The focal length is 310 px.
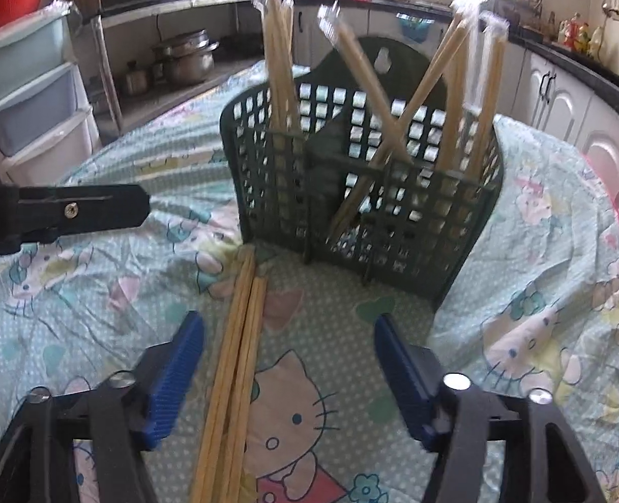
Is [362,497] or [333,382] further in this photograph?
[333,382]

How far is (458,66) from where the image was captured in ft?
0.482

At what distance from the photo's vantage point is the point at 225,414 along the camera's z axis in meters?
0.161

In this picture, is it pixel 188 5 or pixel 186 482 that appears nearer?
pixel 186 482

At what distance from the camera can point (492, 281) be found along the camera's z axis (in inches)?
9.09

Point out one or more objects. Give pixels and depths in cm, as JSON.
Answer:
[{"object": "mint cartoon-cat tablecloth", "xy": [536, 293], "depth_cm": 21.6}]

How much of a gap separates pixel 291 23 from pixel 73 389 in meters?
0.326

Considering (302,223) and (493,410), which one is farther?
(302,223)

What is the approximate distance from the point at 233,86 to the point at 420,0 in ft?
5.704

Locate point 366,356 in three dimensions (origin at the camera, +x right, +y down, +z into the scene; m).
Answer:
(0.038, 0.068, 0.192)

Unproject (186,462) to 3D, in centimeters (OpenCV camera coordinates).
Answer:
(-6.8, 12.2, 13.9)

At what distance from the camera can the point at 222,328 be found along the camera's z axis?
0.203 meters

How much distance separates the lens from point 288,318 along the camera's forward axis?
211mm

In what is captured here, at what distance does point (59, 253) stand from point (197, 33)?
1.056 metres

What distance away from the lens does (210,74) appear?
3.597 ft

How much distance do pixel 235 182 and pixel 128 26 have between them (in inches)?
50.69

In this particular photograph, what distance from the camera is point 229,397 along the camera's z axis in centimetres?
17.0

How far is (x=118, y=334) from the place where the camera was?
0.193 m
